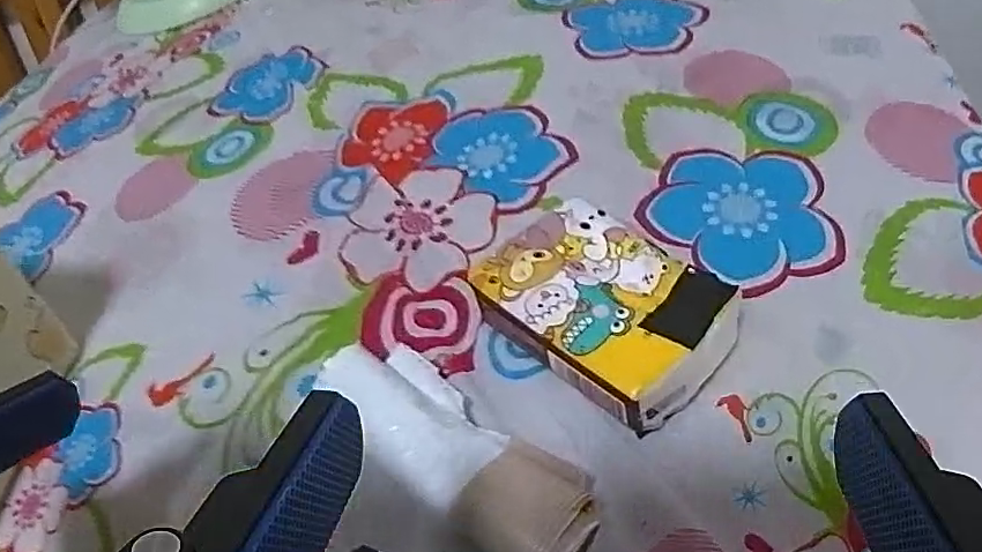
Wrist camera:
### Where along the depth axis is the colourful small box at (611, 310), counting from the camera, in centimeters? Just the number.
20.9

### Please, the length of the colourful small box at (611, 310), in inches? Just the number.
3.0

